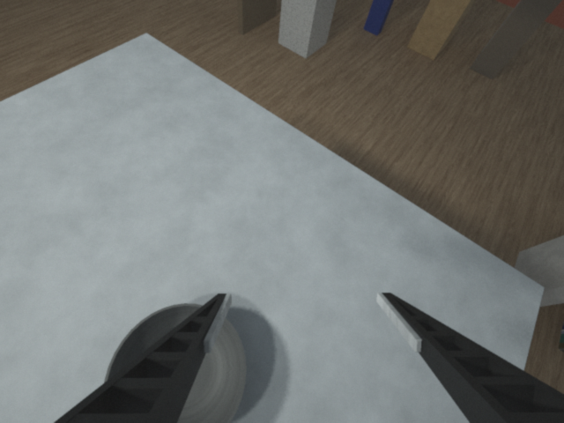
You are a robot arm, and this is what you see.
How far back from the lens is the spot at (x=410, y=127), in inches? -> ~76.1 inches.
How far back from the lens is the spot at (x=179, y=283), in inches? -> ~15.3 inches.
How far back from the lens is the bowl located at (x=214, y=373), in inches? -> ~13.3 inches.
How far back from the lens is the spot at (x=484, y=227), in inches? -> ~62.6 inches.
How far back from the lens is the spot at (x=221, y=186), in inches? -> ~18.6 inches.
How far back from the lens is the spot at (x=365, y=231), in inches? -> ~18.1 inches.
what is distance of the spot at (x=240, y=321) to the camera
Answer in inches. -> ~14.7 inches.
